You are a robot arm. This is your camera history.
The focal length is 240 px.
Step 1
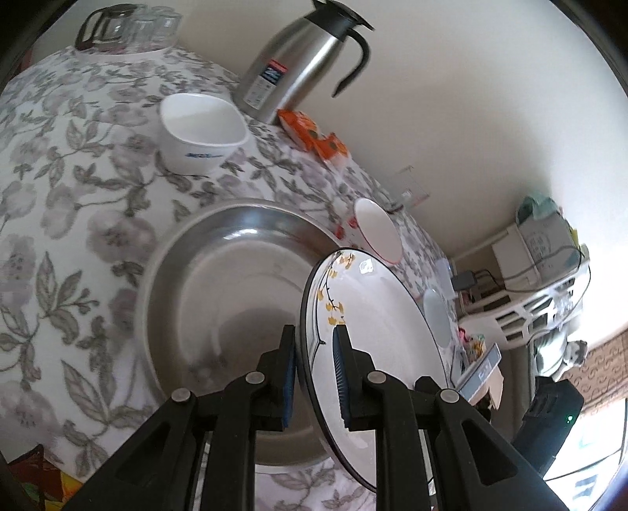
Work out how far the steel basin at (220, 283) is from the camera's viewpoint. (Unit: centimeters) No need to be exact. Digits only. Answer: 19
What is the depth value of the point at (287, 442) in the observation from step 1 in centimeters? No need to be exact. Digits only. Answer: 15
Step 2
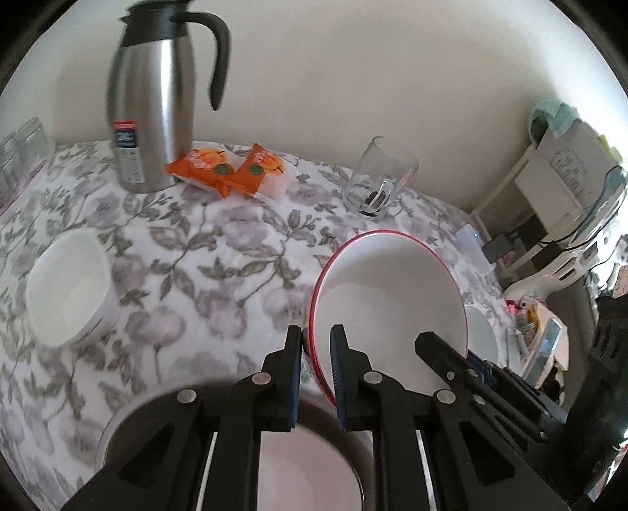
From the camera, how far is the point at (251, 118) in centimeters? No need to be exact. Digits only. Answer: 36
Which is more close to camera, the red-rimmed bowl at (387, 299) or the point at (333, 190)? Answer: red-rimmed bowl at (387, 299)
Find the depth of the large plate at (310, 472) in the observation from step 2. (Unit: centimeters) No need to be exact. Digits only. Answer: 14
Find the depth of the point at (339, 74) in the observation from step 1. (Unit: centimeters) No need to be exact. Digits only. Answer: 41
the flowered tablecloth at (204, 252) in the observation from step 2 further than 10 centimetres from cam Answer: Yes.
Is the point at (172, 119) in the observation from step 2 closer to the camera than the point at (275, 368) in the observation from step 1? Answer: No.
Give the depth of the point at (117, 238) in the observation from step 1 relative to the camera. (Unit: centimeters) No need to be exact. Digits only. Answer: 17
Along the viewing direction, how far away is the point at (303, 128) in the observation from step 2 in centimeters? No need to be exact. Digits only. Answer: 39
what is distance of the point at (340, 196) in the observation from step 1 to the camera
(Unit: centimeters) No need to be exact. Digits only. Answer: 43
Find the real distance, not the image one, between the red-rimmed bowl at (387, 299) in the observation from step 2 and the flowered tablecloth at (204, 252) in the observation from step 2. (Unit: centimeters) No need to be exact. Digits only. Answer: 20
